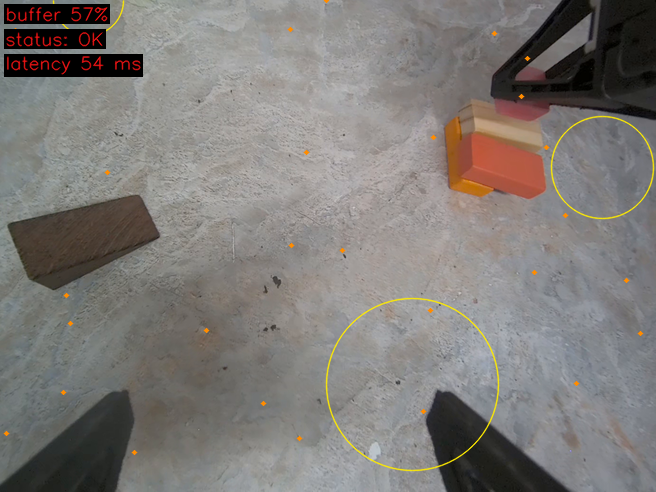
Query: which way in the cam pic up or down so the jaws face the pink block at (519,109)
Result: up
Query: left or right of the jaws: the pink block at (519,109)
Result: right
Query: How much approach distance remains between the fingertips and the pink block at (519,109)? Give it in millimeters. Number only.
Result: 165
